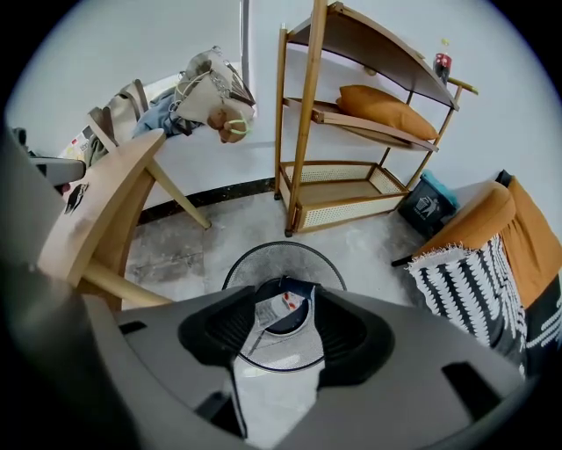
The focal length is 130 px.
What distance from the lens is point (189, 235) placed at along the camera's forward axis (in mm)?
554

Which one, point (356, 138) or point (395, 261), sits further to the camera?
point (356, 138)

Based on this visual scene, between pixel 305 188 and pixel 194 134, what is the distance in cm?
56.8

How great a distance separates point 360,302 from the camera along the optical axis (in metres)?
0.07

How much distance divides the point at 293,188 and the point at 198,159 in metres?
0.42

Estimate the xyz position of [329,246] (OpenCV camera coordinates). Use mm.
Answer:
(201, 99, 562)

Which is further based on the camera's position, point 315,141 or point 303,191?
point 303,191

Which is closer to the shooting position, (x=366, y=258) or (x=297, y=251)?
(x=297, y=251)

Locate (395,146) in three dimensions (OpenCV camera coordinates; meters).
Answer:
(0.345, -0.239, 0.304)

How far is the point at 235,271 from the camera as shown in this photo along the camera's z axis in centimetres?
23.5

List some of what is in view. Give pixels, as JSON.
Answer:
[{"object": "white wrapper", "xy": [273, 309]}, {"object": "bin", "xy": [262, 263]}]

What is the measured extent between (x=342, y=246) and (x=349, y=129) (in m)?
0.46

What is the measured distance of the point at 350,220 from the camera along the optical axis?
1.946 ft

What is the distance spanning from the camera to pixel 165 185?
32.0cm

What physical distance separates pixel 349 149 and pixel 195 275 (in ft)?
3.16

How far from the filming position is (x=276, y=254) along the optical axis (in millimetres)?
297

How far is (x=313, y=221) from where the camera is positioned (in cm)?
50.7

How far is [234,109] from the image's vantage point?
288 millimetres
